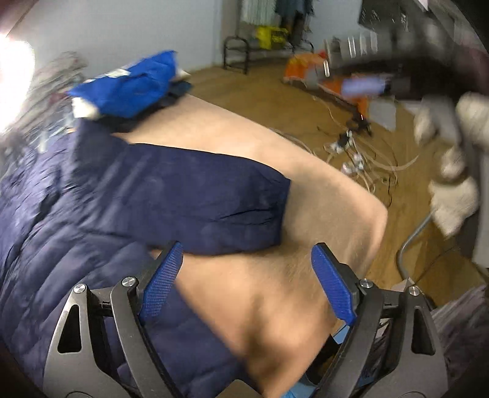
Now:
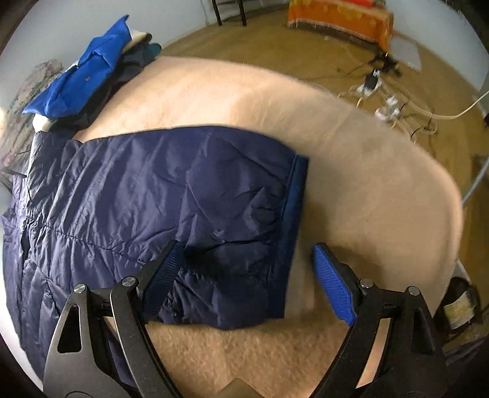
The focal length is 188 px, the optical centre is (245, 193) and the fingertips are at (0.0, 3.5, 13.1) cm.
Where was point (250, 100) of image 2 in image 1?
[262, 148]
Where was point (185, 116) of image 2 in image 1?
[222, 148]
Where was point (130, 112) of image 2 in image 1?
[176, 133]
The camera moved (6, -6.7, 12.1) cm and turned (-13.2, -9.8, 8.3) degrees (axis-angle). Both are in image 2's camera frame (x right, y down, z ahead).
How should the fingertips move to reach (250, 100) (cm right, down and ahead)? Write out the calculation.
Same point in image 1: (262, 148)
Lens distortion: small
Corrected for the turn = (262, 148) rotated by (13.2, 9.8, -8.3) degrees = (287, 92)
Shift in x = 287 − 250 = 37 px
Pixels from centre = 287 − 245 = 42 px
Depth = (focal length × move right − pixels from centre × move ahead) / shift = (188 × 6 − 42 × 12.1) / 37 = (1128 − 508.2) / 37 = 619.8 / 37 = 16.8 cm
Right of the camera ≈ 0.5 cm
Down from the camera ≈ -9.1 cm
From the fingertips = (right, down, depth) − fingertips = (0.5, -9.1, 16.8) − (0.0, 3.5, 13.1) = (0.5, -12.6, 3.7) cm
Between the fingers? no
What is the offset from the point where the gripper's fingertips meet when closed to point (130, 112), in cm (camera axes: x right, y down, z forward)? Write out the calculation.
Same point in image 1: (176, 133)
Lens distortion: too large to triangulate
Depth ≈ 20.7 cm
Right of the camera ≈ -15.8 cm
Down from the camera ≈ -11.2 cm
From the fingertips = (right, down, depth) − fingertips = (-15.8, -11.2, 20.7) − (0.0, 3.5, 13.1) = (-15.8, -14.7, 7.6) cm
Between the fingers? no
